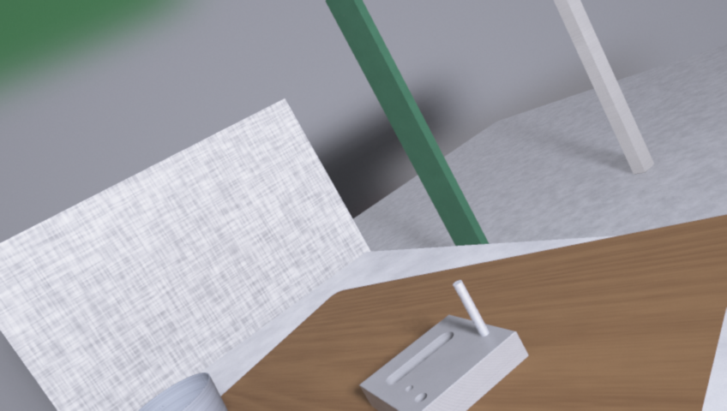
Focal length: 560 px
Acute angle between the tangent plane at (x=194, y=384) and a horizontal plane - 86 degrees
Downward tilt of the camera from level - 9 degrees
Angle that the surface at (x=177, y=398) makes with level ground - 85 degrees
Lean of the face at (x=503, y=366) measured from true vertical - 0 degrees
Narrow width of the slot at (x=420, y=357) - 19 millimetres
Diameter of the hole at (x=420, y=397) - 11 millimetres
